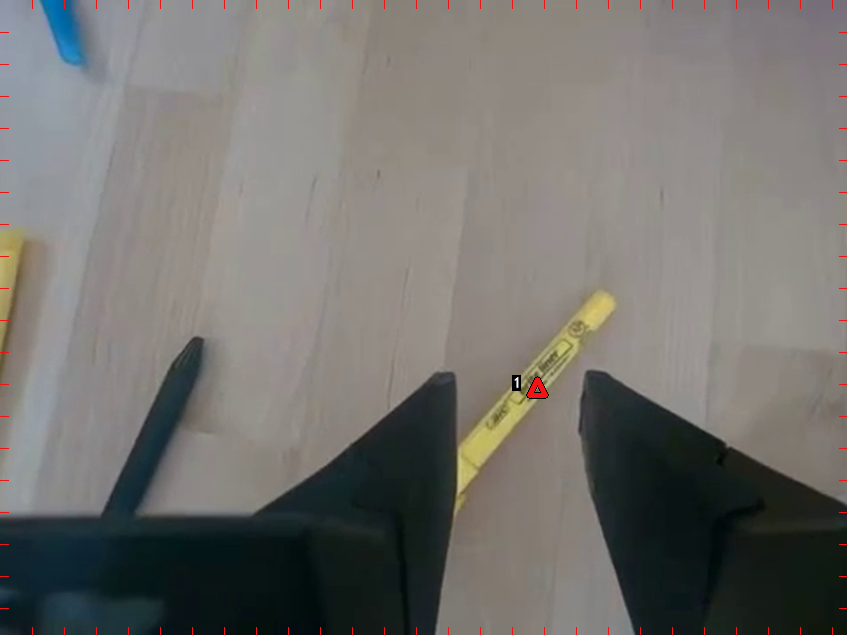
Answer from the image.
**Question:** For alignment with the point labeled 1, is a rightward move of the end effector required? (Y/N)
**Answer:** Y

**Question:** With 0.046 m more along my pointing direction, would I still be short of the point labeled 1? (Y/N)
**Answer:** Y

